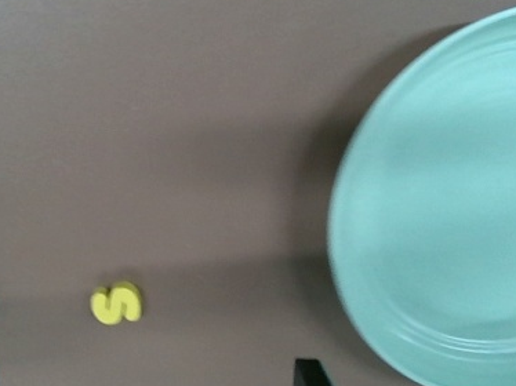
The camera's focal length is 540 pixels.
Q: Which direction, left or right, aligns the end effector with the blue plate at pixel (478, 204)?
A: Right
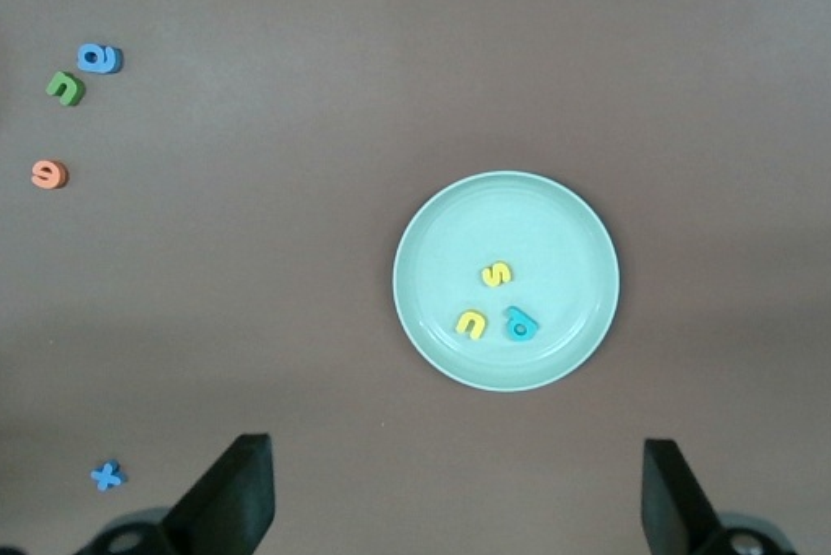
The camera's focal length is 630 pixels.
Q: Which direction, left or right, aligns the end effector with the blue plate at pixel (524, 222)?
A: Right
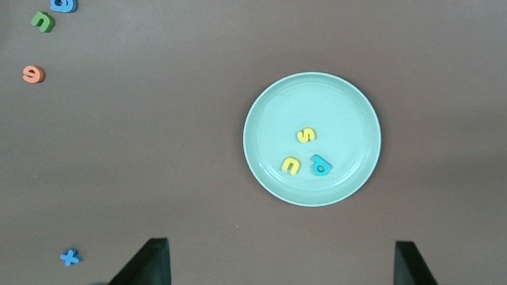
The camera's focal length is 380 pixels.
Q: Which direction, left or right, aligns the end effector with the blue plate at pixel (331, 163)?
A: Right
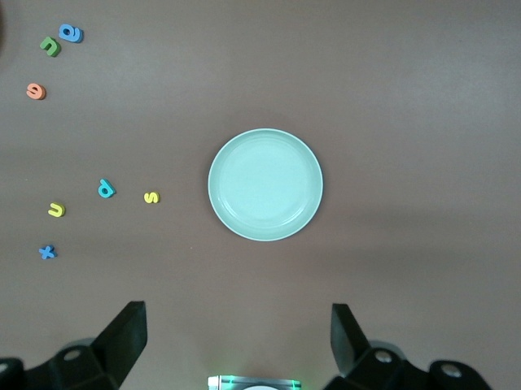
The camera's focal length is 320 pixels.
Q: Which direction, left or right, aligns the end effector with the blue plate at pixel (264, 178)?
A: Right
